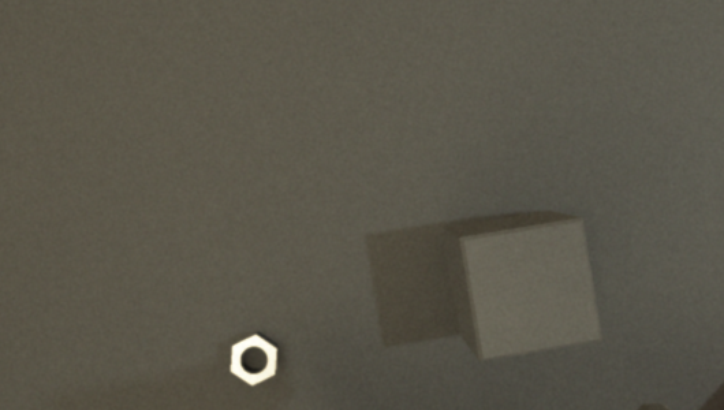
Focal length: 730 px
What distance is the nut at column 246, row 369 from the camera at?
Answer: 22.2cm.
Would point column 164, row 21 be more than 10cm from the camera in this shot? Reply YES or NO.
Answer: YES.
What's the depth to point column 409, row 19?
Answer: 22.3cm.
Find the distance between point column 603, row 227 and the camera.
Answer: 22.8cm.
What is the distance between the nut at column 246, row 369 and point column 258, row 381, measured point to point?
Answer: 0.7cm.
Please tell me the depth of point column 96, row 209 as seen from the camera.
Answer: 22.3cm.
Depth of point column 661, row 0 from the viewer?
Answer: 22.5cm.
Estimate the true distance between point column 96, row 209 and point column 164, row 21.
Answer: 6.1cm.
